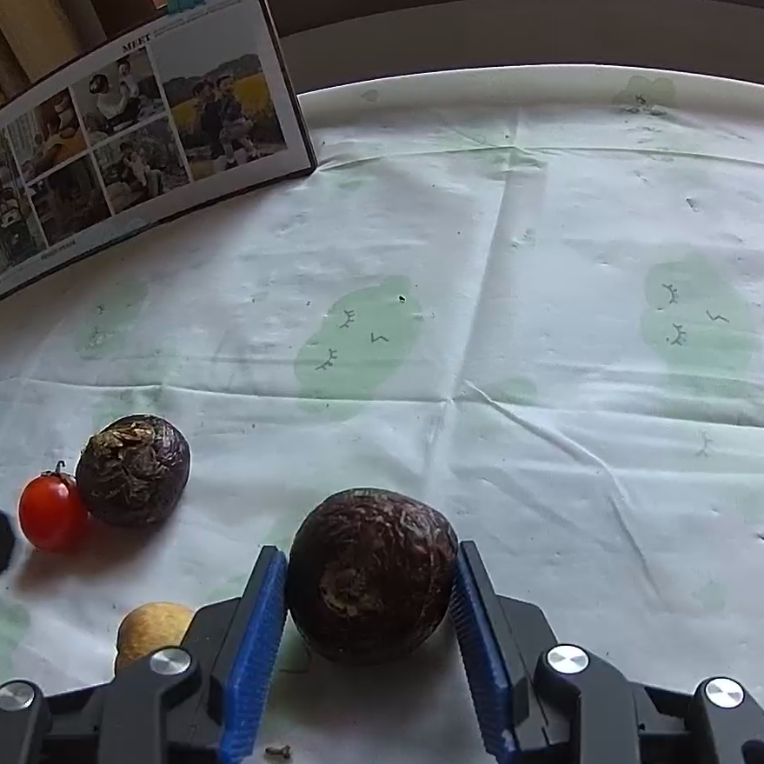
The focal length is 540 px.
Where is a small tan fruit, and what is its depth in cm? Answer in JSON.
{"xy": [148, 628], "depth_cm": 11.4}
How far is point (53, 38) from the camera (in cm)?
53.6
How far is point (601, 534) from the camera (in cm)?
12.2
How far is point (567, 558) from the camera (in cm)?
12.1
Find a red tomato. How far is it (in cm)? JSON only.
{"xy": [51, 510], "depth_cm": 15.4}
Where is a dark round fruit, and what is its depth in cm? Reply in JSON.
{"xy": [370, 573], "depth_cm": 10.7}
